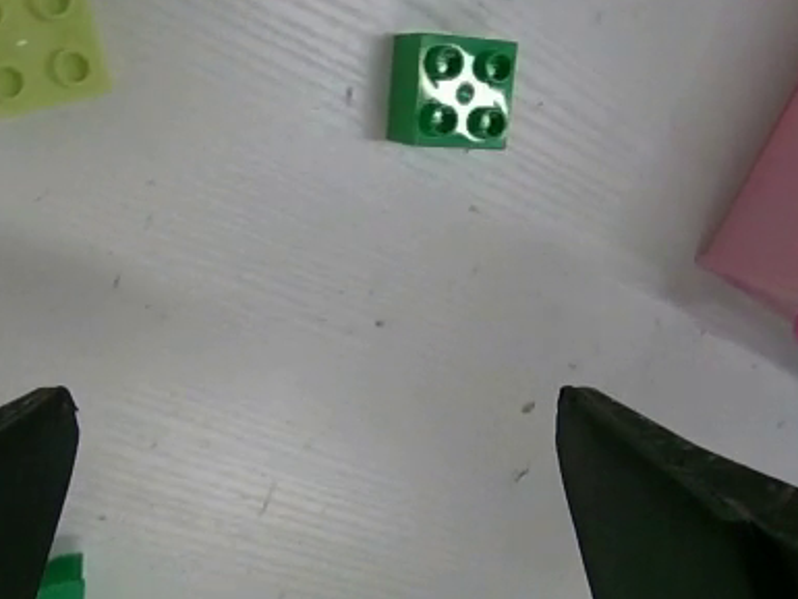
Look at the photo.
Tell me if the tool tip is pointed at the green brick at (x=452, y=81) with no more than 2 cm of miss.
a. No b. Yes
a
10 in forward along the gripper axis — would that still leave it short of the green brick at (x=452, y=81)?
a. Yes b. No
b
